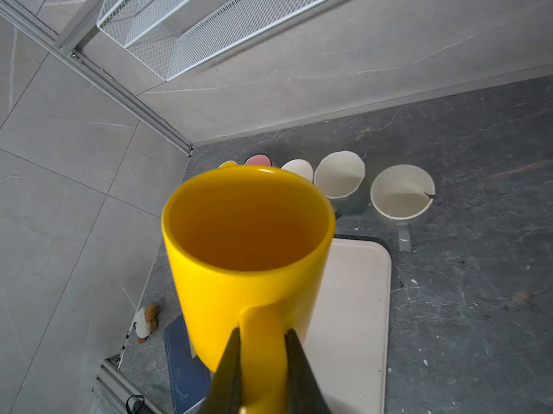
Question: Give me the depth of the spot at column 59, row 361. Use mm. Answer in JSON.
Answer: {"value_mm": 601}

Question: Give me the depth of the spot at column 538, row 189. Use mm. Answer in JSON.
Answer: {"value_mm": 355}

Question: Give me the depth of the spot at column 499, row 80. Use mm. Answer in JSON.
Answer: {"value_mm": 435}

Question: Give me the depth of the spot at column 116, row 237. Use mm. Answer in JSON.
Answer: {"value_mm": 715}

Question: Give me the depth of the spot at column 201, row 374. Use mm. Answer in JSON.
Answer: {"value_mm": 492}

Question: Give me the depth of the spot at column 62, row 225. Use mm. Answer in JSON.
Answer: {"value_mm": 604}

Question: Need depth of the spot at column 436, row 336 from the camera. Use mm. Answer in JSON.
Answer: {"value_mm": 348}

